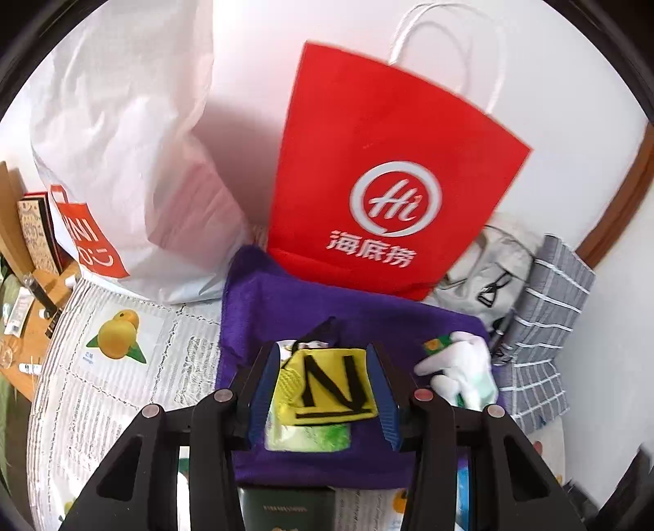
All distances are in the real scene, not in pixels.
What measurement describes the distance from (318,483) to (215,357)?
0.533ft

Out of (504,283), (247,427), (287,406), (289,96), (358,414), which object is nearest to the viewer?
(247,427)

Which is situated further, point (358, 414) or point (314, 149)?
point (358, 414)

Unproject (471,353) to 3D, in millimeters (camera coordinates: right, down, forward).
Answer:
(176, 84, 254)

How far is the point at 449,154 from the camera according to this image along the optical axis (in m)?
0.176

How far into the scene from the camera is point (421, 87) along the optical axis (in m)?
0.136

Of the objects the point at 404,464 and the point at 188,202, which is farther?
the point at 404,464

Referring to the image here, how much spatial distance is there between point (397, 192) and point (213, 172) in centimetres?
16.6

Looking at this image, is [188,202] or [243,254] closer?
[188,202]

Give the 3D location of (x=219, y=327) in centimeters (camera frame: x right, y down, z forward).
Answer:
(-11.6, 4.9, 26.1)

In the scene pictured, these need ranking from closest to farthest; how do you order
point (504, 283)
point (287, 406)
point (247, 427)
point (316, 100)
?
point (247, 427), point (316, 100), point (287, 406), point (504, 283)

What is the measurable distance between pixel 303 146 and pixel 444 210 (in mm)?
147

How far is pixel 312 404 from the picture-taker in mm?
200

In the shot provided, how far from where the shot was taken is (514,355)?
285mm

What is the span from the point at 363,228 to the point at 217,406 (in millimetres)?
215

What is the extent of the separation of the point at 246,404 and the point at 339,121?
7.63 inches

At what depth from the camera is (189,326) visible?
0.250 metres

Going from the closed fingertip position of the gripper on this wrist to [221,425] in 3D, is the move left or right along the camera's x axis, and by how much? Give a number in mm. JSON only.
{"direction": "left", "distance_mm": 30}

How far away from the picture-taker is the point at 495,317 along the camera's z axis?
32.9cm

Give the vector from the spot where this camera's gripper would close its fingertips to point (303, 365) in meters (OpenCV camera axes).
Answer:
(-0.017, 0.040, 0.089)

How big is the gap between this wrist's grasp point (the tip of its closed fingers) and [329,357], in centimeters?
11.4

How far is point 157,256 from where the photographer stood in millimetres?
166

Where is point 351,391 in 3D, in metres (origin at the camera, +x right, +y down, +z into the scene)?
(0.027, 0.103, 0.222)

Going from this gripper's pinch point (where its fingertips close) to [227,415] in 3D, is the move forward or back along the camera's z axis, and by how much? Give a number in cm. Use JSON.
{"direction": "back", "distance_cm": 6.2}

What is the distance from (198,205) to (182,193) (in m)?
0.024

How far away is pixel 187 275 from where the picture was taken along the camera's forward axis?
0.220 metres

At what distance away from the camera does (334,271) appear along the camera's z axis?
298mm
